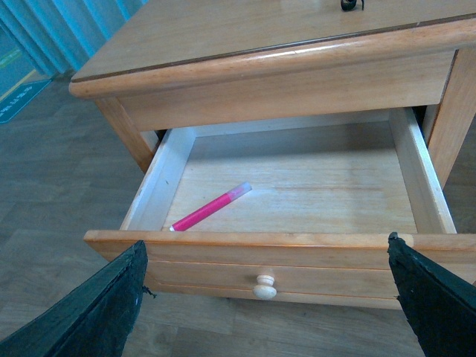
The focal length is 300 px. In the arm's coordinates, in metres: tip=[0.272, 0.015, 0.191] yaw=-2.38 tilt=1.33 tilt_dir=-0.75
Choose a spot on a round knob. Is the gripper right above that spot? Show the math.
Round knob: pixel (265, 285)
Spot straight below the gripper: below the picture
Offset right in the picture ~ -0.029 m
Offset up in the picture ~ 0.081 m
Picture right, in the arm's axes = (cos(yaw), sin(yaw)) = (cos(-2.38), sin(-2.38)) = (-0.724, -0.690)
Picture up, in the arm's axes = (-sin(yaw), cos(yaw)) = (0.690, -0.724)
Move = offset right * picture right + offset up * picture up = -0.029 * (-0.724, -0.690) + 0.081 * (0.690, -0.724) = (0.077, -0.039) m
Target = tip + move = (0.272, 0.015) + (0.077, -0.039) = (0.349, -0.024) m
Distance to move = sqrt(0.077**2 + (-0.039)**2) = 0.086 m
Lined up (within 0.02 m)? 0.086 >= 0.02, so no
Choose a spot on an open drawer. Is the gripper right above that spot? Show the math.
Open drawer: pixel (297, 249)
Spot straight below the gripper: below the picture
Offset right in the picture ~ 0.009 m
Offset up in the picture ~ 0.083 m
Picture right, in the arm's axes = (cos(yaw), sin(yaw)) = (cos(-2.38), sin(-2.38)) = (-0.724, -0.690)
Picture up, in the arm's axes = (-sin(yaw), cos(yaw)) = (0.690, -0.724)
Move = offset right * picture right + offset up * picture up = 0.009 * (-0.724, -0.690) + 0.083 * (0.690, -0.724) = (0.051, -0.066) m
Target = tip + move = (0.272, 0.015) + (0.051, -0.066) = (0.323, -0.051) m
Distance to move = sqrt(0.051**2 + (-0.066)**2) = 0.083 m
Lined up (within 0.02 m)? 0.083 >= 0.02, so no
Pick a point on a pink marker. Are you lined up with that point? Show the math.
Pink marker: pixel (210, 207)
Spot straight below the gripper: below the picture
Offset right in the picture ~ -0.105 m
Offset up in the picture ~ 0.220 m
Picture right, in the arm's axes = (cos(yaw), sin(yaw)) = (cos(-2.38), sin(-2.38)) = (-0.724, -0.690)
Picture up, in the arm's axes = (-sin(yaw), cos(yaw)) = (0.690, -0.724)
Move = offset right * picture right + offset up * picture up = -0.105 * (-0.724, -0.690) + 0.220 * (0.690, -0.724) = (0.228, -0.087) m
Target = tip + move = (0.272, 0.015) + (0.228, -0.087) = (0.500, -0.072) m
Distance to move = sqrt(0.228**2 + (-0.087)**2) = 0.244 m
Lined up (within 0.02 m)? 0.244 >= 0.02, so no
